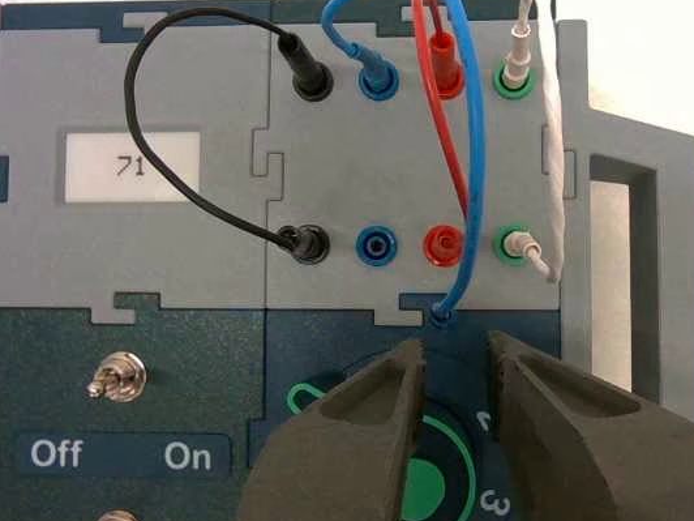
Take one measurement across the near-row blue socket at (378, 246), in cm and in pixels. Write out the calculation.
True span ≈ 1.4 cm
Endpoints: (355, 246), (397, 246)
Apparent span = 397 - 355 = 42 px
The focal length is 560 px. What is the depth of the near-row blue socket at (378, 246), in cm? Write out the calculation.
Depth = focal length * true span / apparent span = 560 * 1.4 / 42 = 18.7 cm
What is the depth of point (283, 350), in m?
0.19
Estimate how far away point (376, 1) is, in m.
0.19
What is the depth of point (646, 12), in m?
0.26
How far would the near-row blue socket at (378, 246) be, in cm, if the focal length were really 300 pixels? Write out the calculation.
Depth = focal length * true span / apparent span = 300 * 1.4 / 42 = 10.0 cm
